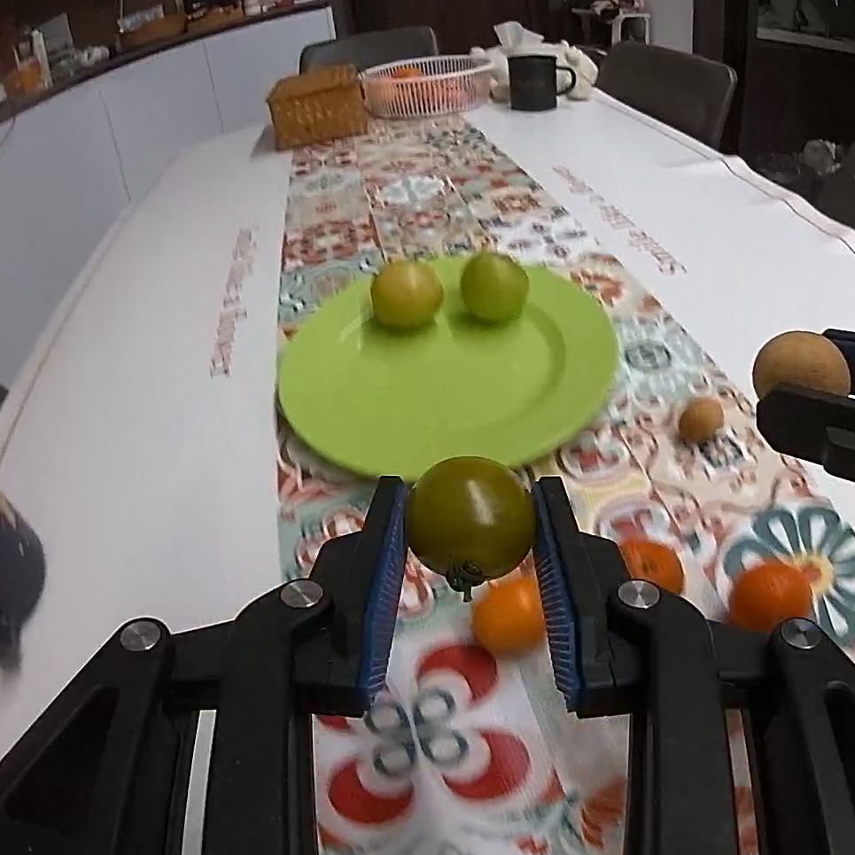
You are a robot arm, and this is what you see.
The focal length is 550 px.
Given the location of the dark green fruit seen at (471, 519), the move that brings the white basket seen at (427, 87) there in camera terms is 7.1 cm to the right, 48.9 cm down and 74.5 cm back.
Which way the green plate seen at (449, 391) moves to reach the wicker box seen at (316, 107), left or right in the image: left.
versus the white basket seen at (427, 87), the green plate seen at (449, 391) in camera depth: closer
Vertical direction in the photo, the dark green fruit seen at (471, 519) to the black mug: up.
